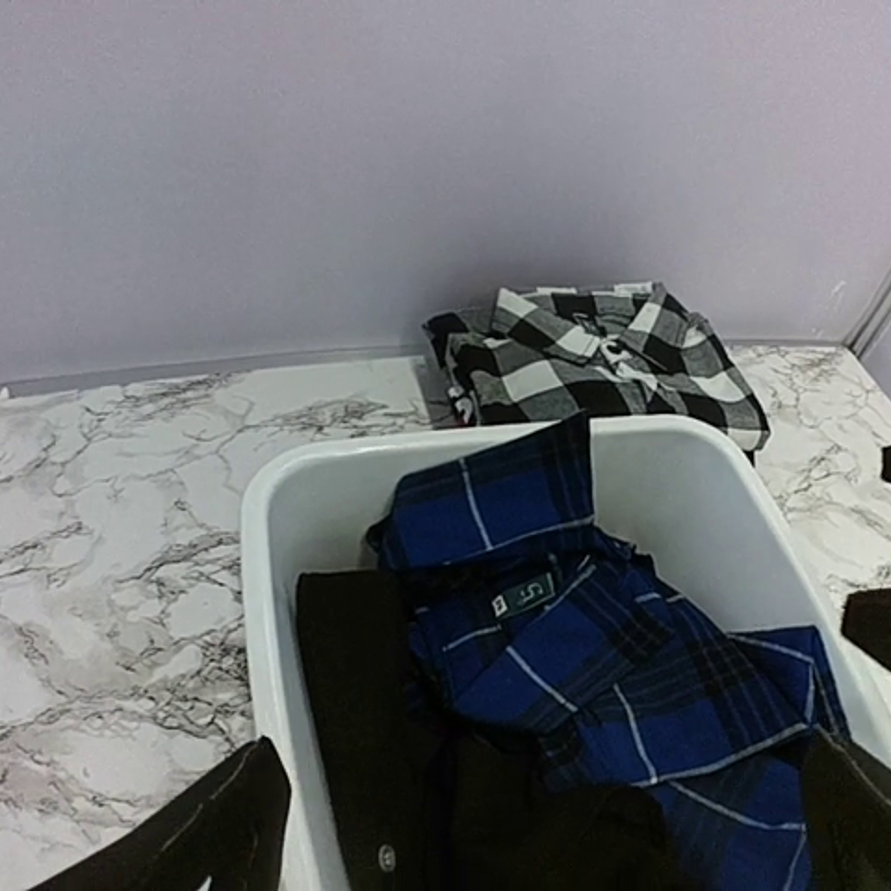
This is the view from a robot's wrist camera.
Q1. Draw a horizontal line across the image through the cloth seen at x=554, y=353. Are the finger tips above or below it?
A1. below

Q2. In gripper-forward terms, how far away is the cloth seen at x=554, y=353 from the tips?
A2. approximately 16.6 inches

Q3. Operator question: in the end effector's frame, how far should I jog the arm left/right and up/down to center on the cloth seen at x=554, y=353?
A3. 0.4 inches to the right; 1.7 inches down

